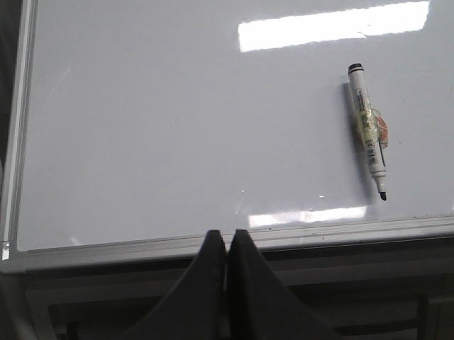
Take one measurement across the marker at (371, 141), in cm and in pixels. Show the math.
Physical size: about 13.7 cm
Edge pixels: (352, 64), (386, 198)
Size in pixels = sqrt((386 - 352)^2 + (198 - 64)^2) = 138 px
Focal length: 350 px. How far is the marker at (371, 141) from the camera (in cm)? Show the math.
Distance from the camera = focal length * physical size / size in pixels = 350 * 13.7 / 138 = 34.7 cm
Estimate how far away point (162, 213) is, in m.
0.343
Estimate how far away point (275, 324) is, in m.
0.066
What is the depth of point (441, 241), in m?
0.334
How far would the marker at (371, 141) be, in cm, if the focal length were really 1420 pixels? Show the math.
Distance from the camera = focal length * physical size / size in pixels = 1420 * 13.7 / 138 = 141.0 cm
